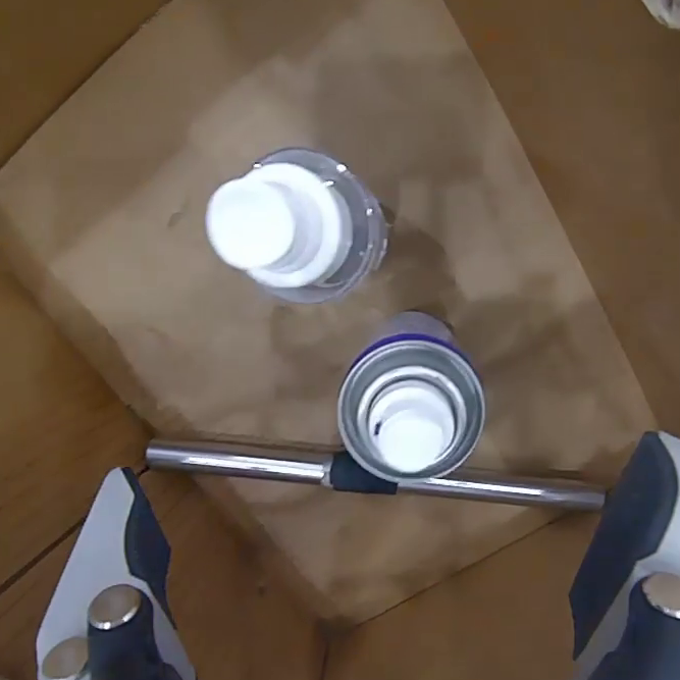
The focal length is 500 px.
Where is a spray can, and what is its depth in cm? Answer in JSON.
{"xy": [411, 405], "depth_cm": 12.8}
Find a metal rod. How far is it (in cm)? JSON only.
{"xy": [202, 457], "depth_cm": 24.0}
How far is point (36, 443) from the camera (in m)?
0.191
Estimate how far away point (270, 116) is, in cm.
19.7
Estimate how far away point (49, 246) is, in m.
0.216
